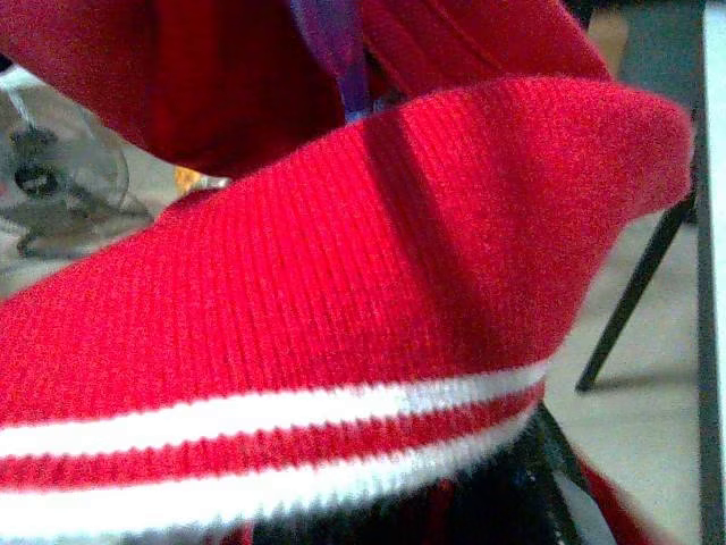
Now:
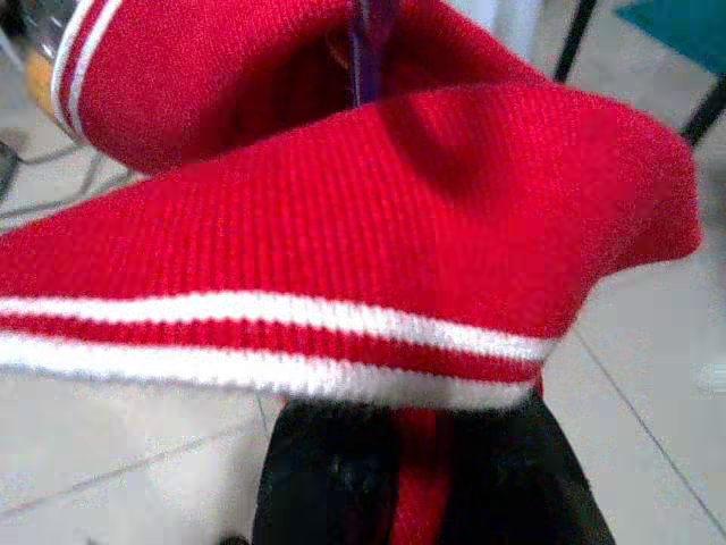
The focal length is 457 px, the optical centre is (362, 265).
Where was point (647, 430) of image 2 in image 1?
out of view
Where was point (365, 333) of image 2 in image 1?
moved
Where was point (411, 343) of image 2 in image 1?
moved
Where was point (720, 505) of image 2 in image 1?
out of view
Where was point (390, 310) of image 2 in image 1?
moved
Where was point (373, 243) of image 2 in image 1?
moved
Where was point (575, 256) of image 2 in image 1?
on the gripper
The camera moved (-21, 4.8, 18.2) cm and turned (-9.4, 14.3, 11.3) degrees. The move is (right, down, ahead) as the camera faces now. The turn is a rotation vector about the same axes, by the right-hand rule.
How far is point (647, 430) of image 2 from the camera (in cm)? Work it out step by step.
Match in image 1: out of view, so can't triangulate
Depth ≈ 69.9 cm
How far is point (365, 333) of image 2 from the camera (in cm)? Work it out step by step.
Match in image 1: it moved, so can't triangulate
Depth ≈ 5.0 cm
